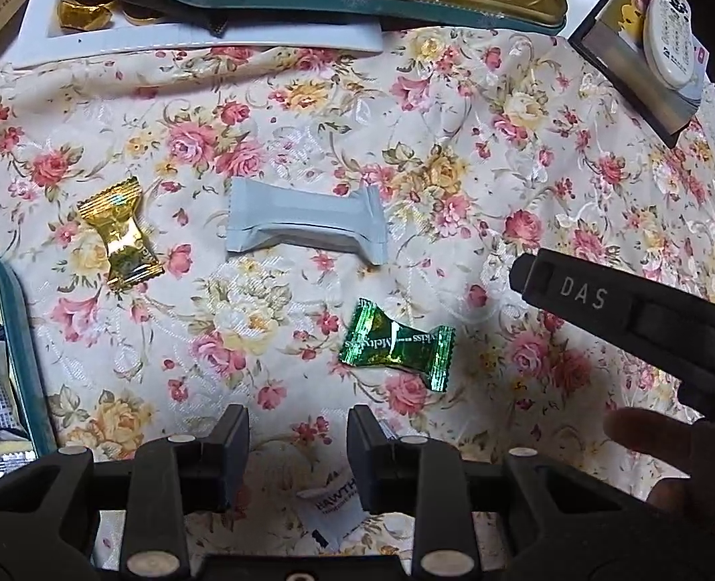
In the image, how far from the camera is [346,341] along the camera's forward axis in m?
0.25

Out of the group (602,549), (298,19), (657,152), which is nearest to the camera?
(602,549)

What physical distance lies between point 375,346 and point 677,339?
0.16 m

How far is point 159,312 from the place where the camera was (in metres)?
0.23

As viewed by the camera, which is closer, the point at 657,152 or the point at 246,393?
the point at 246,393

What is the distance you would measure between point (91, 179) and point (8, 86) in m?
0.08

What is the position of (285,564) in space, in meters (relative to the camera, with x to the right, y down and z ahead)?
(-0.009, 0.037, 0.060)

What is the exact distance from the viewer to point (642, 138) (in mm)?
342

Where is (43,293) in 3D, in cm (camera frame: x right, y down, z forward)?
(-16.0, 0.1, 21.9)

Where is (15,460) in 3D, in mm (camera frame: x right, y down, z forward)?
(-160, 82, 186)

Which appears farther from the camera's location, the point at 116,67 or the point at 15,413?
the point at 116,67

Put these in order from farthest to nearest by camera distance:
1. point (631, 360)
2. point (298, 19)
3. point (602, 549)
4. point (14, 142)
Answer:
1. point (631, 360)
2. point (298, 19)
3. point (14, 142)
4. point (602, 549)

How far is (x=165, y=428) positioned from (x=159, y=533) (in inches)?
6.83

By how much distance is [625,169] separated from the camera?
332 millimetres

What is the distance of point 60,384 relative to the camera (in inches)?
8.35

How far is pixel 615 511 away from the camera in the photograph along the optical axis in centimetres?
6.9

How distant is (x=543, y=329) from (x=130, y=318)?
9.06 inches

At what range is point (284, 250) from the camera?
256 millimetres

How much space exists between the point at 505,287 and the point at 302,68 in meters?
0.18

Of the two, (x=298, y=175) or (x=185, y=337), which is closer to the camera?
(x=185, y=337)

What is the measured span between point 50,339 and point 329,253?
5.98 inches

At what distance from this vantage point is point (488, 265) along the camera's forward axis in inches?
11.10

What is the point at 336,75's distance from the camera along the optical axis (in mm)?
286
